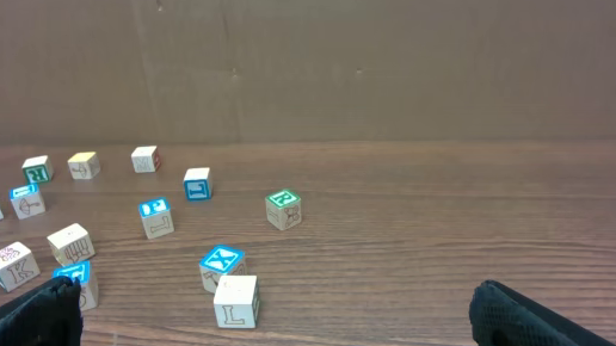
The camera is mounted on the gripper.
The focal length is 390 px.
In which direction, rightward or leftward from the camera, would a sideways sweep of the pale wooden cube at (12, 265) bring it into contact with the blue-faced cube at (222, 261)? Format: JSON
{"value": "rightward"}

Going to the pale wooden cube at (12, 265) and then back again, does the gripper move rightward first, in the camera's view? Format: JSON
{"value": "no"}

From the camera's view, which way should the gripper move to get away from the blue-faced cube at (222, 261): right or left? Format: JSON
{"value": "right"}

